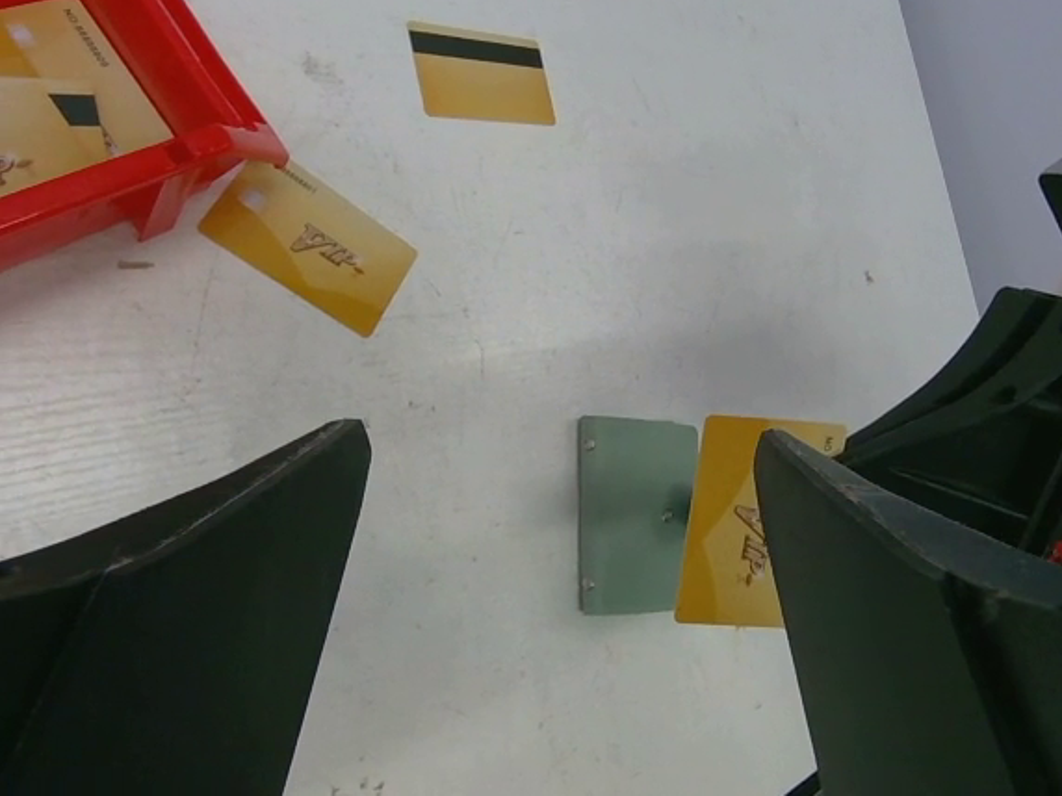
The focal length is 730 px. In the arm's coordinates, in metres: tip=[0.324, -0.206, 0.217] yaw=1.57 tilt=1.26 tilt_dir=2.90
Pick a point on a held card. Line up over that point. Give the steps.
Held card: at (736, 518)
Going straight down, the gripper lands at: (286, 507)
Gap right in the picture ≈ 0.125 m
Gap up in the picture ≈ -0.005 m
Picture right, in the arm's axes = (cos(yaw), sin(yaw)) = (cos(1.57), sin(1.57)) = (0.001, 1.000)
Picture up, in the arm's axes = (-sin(yaw), cos(yaw)) = (-1.000, 0.001)
Move = gap right × picture right + gap up × picture up = 0.125 × (0.001, 1.000) + (-0.005) × (-1.000, 0.001) = (0.005, 0.125) m
Target = tip + move = (0.324, -0.206) + (0.005, 0.125) = (0.329, -0.081) m
Length of the move = √(0.005² + 0.125²) = 0.125 m
Lined up before the move (within 0.02 m)? 0.125 ≥ 0.02, so no
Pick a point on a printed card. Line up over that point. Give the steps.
Printed card: at (309, 245)
Going straight down, the gripper lands at: (286, 507)
Gap right in the picture ≈ -0.006 m, after correcting for the viewing angle (in raw pixels, the point is right of the landing spot)
Gap up in the picture ≈ 0.116 m
Picture right, in the arm's axes = (cos(yaw), sin(yaw)) = (cos(1.57), sin(1.57)) = (0.001, 1.000)
Picture up, in the arm's axes = (-sin(yaw), cos(yaw)) = (-1.000, 0.001)
Move = gap right × picture right + gap up × picture up = -0.006 × (0.001, 1.000) + 0.116 × (-1.000, 0.001) = (-0.116, -0.006) m
Target = tip + move = (0.324, -0.206) + (-0.116, -0.006) = (0.208, -0.212) m
Length of the move = √((-0.116)² + (-0.006)²) = 0.116 m
Lined up before the move (within 0.02 m)? 0.116 ≥ 0.02, so no
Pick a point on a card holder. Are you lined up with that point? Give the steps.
Card holder: at (634, 514)
Going straight down, the gripper lands at: (286, 507)
Gap right in the picture ≈ 0.178 m
Gap up in the picture ≈ 0.007 m
Picture right, in the arm's axes = (cos(yaw), sin(yaw)) = (cos(1.57), sin(1.57)) = (0.001, 1.000)
Picture up, in the arm's axes = (-sin(yaw), cos(yaw)) = (-1.000, 0.001)
Move = gap right × picture right + gap up × picture up = 0.178 × (0.001, 1.000) + 0.007 × (-1.000, 0.001) = (-0.007, 0.178) m
Target = tip + move = (0.324, -0.206) + (-0.007, 0.178) = (0.317, -0.028) m
Length of the move = √((-0.007)² + 0.178²) = 0.178 m
Lined up (within 0.02 m)? 0.178 ≥ 0.02, so no
